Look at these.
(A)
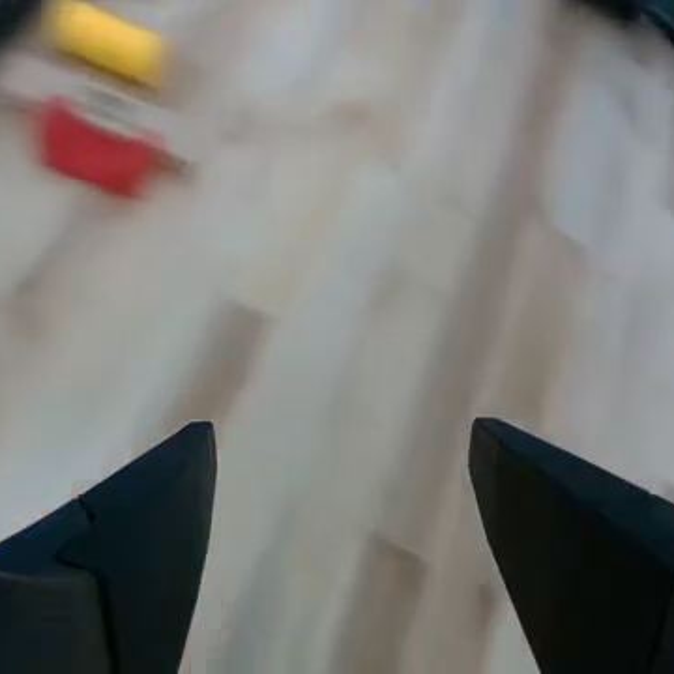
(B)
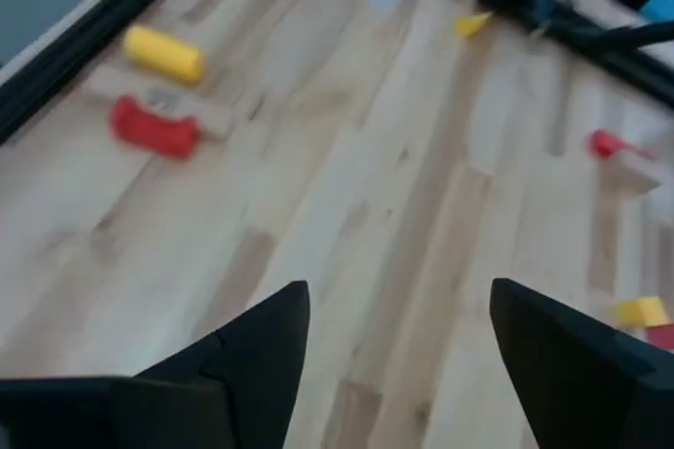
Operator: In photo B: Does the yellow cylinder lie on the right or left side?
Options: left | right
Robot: left
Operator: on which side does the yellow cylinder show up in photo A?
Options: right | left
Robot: left
